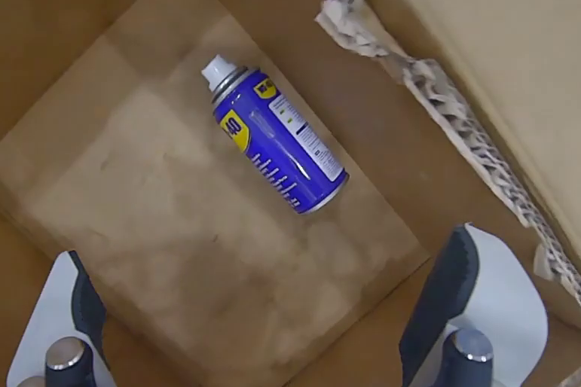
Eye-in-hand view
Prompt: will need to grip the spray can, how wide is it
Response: 4.5 centimeters wide.

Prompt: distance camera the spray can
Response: The spray can sits about 23.0 centimeters away.

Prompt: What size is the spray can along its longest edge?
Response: I make the spray can about 11.8 centimeters.

